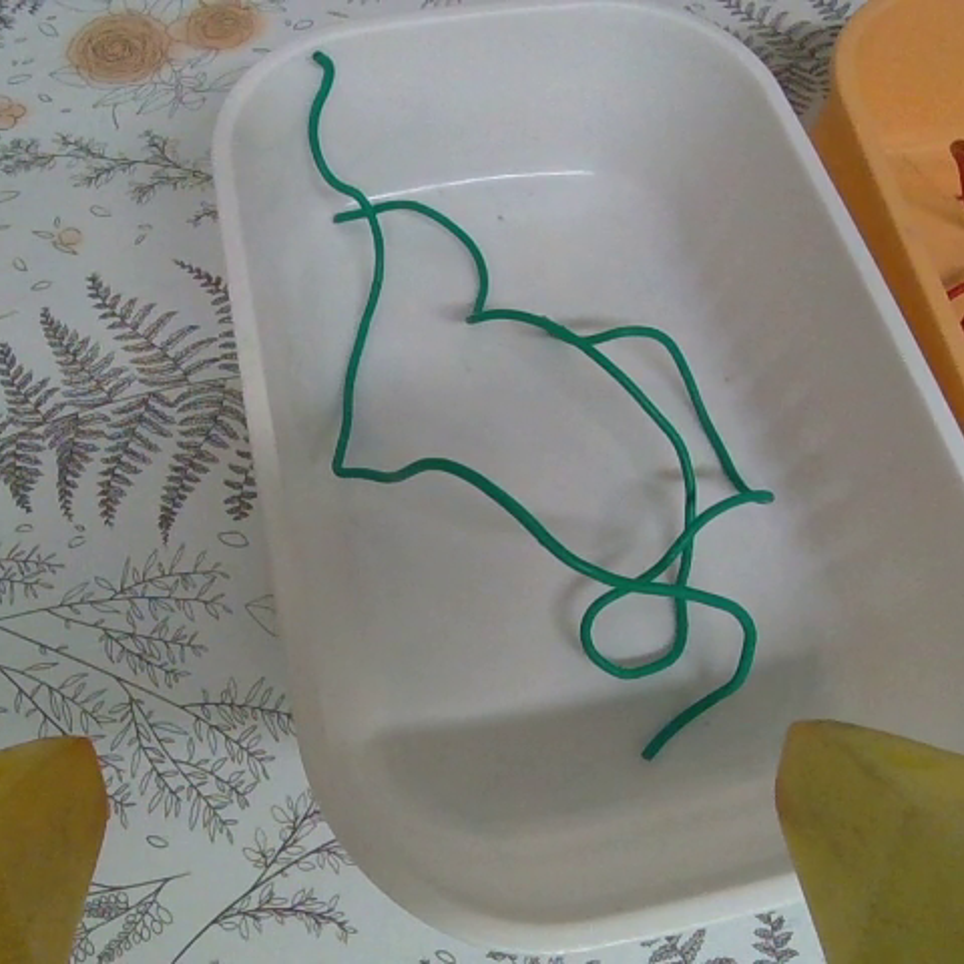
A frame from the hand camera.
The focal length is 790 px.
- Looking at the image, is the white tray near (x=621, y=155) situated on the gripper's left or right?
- right
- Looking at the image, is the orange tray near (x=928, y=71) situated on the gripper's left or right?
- right
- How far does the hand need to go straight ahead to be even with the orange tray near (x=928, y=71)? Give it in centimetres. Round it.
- 23 cm
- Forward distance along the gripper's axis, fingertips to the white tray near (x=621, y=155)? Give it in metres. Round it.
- 0.23 m
